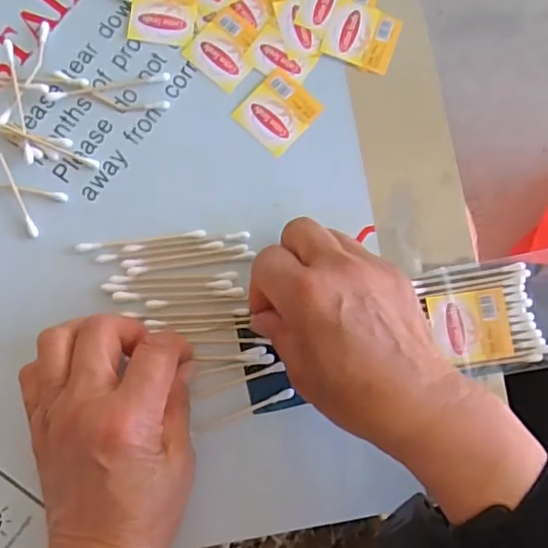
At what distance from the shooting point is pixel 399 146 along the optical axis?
1.151ft

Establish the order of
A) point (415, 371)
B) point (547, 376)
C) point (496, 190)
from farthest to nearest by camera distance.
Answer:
point (496, 190) → point (547, 376) → point (415, 371)

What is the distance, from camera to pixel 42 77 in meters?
0.341

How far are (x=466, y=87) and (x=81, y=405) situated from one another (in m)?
0.784

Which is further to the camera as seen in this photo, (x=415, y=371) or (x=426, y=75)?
(x=426, y=75)

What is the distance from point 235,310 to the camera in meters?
0.330

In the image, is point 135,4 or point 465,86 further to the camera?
point 465,86

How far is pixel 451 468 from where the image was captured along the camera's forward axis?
0.238m

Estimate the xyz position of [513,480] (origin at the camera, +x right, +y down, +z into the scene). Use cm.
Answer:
(9.5, 8.2, 23.0)

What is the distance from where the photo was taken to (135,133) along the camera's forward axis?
0.347 metres

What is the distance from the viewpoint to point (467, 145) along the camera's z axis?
85.5cm

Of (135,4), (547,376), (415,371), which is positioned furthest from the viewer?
(135,4)

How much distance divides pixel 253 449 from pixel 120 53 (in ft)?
0.852

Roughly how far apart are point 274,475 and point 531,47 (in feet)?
2.649

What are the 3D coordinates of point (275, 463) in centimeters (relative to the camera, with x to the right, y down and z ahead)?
(0.1, 12.0, 36.5)

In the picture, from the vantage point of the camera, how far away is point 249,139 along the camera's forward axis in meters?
0.350

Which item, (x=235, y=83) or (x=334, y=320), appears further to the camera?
(x=235, y=83)

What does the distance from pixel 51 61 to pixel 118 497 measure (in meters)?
0.252

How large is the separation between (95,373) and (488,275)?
0.727ft

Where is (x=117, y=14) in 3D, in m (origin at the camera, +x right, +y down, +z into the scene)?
(-0.096, -0.160, 0.357)

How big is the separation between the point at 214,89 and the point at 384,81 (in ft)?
0.343

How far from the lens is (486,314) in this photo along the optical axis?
331mm

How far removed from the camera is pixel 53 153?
33.9cm
